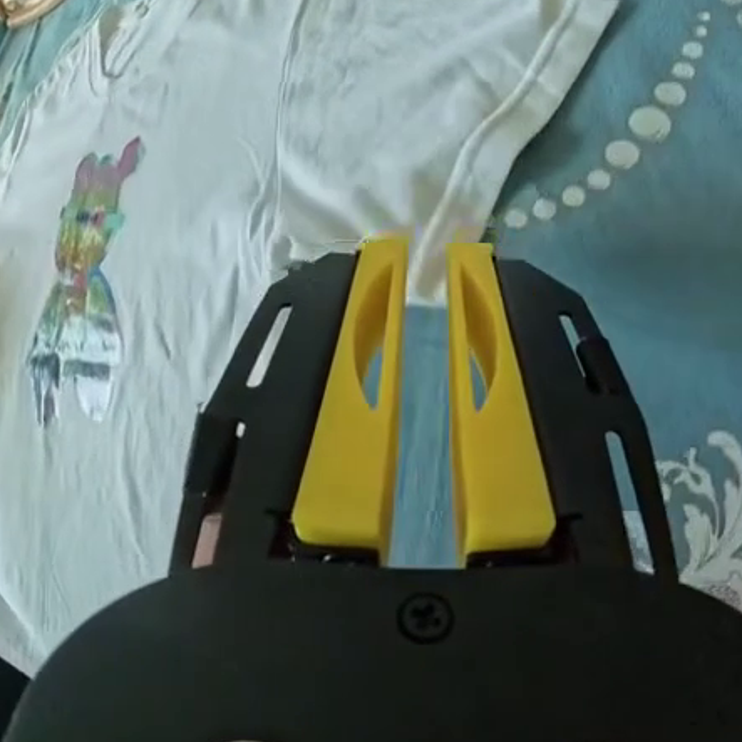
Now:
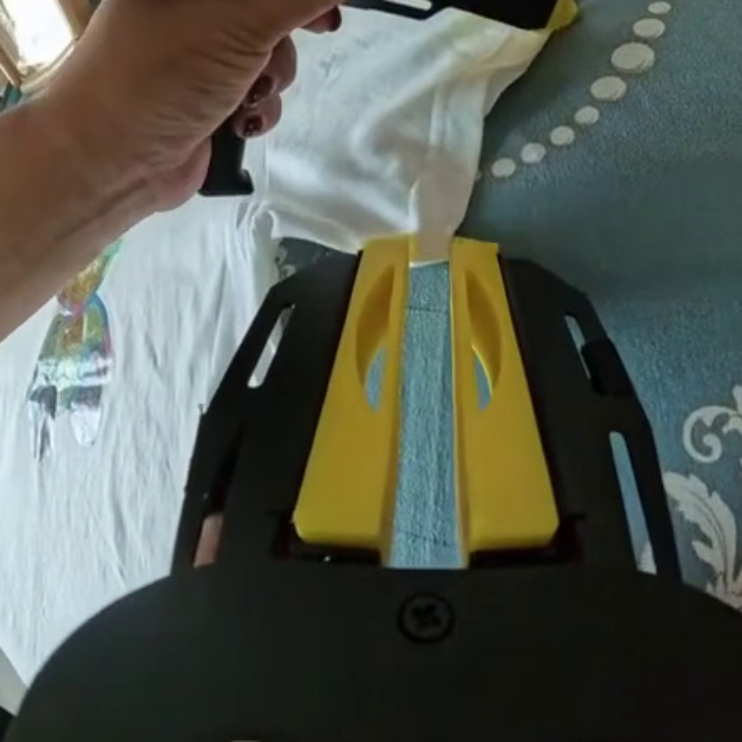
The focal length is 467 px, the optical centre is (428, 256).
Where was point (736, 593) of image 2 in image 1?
hidden
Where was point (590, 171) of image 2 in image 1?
[594, 236]
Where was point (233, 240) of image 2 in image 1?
[247, 248]
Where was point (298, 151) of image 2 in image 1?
[310, 159]
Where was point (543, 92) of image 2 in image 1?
[560, 147]
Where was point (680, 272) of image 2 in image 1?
[659, 345]
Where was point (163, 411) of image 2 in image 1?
[177, 401]
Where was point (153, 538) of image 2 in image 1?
[169, 515]
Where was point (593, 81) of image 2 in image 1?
[608, 143]
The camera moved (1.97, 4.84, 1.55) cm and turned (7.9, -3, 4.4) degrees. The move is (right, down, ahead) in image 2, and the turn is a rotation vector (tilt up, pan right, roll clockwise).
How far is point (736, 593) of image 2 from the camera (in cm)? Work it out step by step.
In image 1: hidden, so can't triangulate
Estimated depth ≈ 10.7 cm
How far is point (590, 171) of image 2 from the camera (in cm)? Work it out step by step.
In image 1: (594, 236)
Lens distortion: small
Without the rotation = (594, 236) rotated by (-7.9, 3, -4.4) degrees = (623, 287)
Disparity in y = 287 - 171 = 116 px
Pixels from centre = 287 - 256 = 31 px
Depth = (focal length · move down - pixels from centre · move ahead) / disparity = (467 · 4.84 - 31 · 1.55) / 116 = (2260.28 - 48.05) / 116 = 2212.23 / 116 = 19.1 cm
